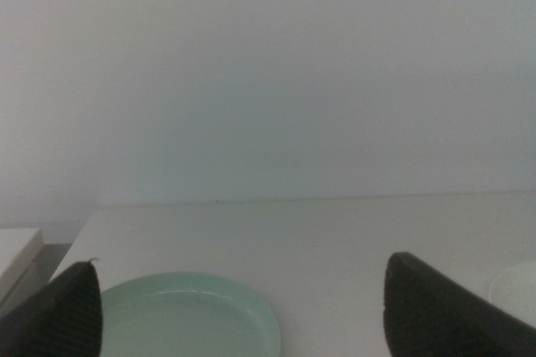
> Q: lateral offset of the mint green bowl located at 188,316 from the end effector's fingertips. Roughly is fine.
0.04m left.
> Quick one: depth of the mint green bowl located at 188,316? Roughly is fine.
Roughly 0.42m.
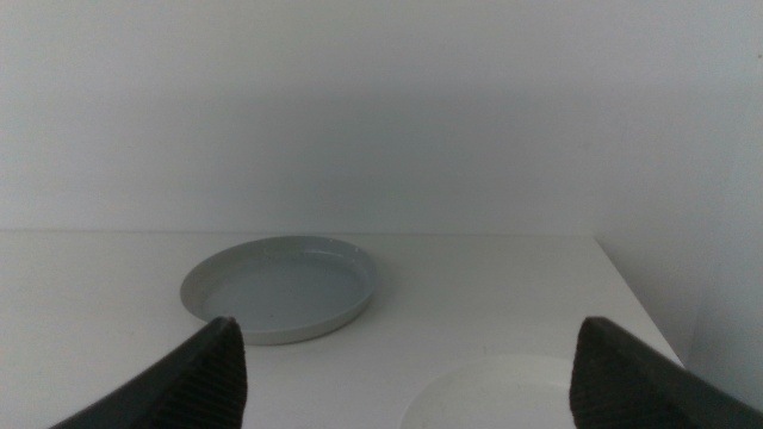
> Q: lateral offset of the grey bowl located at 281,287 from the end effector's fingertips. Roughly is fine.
0.11m left.
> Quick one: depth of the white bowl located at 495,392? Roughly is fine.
Roughly 0.39m.
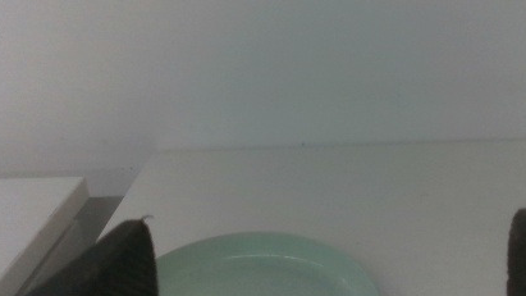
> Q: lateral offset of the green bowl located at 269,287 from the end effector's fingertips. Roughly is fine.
0.04m left.
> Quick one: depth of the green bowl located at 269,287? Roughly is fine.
Roughly 0.42m.
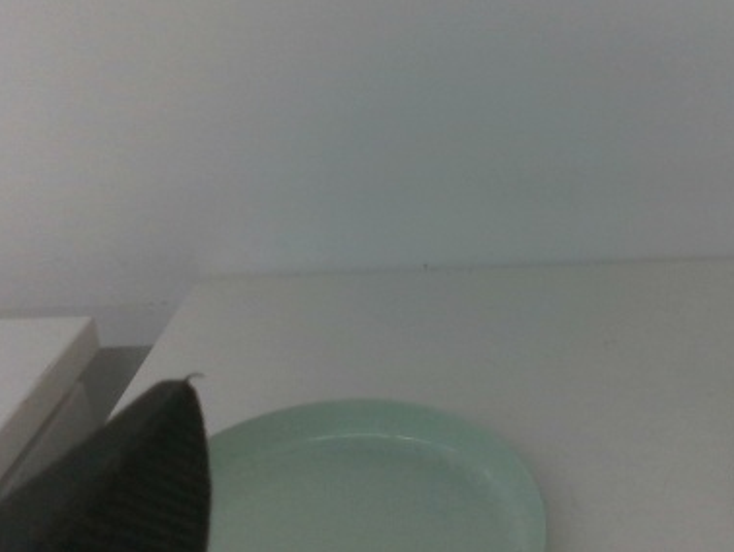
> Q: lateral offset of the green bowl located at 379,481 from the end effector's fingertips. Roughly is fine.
0.04m left.
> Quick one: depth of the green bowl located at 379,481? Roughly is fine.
Roughly 0.42m.
